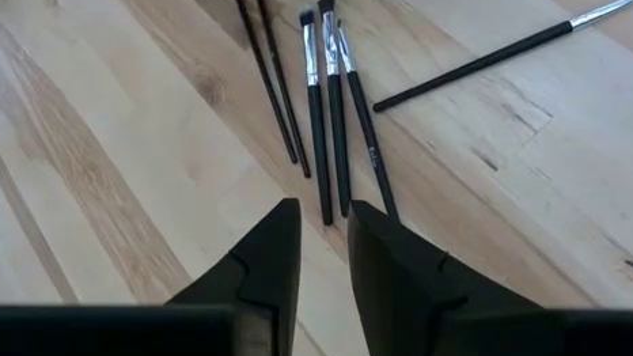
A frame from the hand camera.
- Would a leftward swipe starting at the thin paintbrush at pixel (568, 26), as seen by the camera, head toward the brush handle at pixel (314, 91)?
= yes
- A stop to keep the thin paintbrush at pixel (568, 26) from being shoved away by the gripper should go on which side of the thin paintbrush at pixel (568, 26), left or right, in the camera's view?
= right
